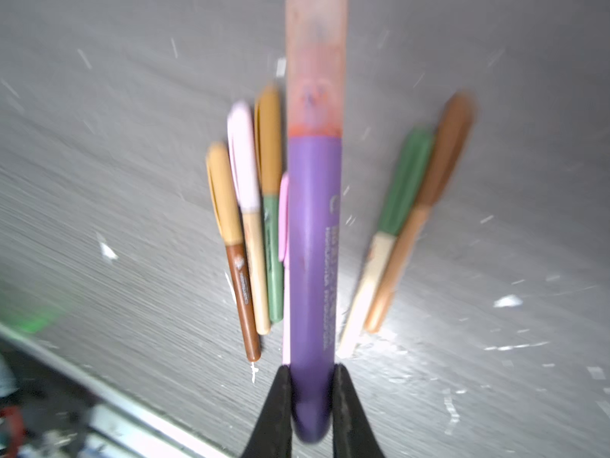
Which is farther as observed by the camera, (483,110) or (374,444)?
(483,110)

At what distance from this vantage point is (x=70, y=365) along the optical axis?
235 millimetres

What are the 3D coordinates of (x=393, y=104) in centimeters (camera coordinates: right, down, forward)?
(5.4, -7.0, 15.2)

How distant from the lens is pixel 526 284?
147 millimetres

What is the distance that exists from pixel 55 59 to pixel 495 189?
0.317 meters

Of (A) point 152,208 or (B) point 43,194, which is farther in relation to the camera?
(B) point 43,194

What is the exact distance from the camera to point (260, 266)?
0.571 feet

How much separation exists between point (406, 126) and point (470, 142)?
1.48 inches

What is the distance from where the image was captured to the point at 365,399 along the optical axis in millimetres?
74

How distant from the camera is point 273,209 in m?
0.169

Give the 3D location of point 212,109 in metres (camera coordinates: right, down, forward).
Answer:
(-0.063, -0.076, 0.179)

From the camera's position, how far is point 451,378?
164mm

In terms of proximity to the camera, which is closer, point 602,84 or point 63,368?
point 602,84

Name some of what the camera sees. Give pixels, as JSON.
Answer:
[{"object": "purple pen", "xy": [313, 246]}]

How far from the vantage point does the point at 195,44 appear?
6.89 inches

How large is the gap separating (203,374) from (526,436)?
230 mm

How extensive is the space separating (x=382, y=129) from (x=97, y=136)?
0.208 metres

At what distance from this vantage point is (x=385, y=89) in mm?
153
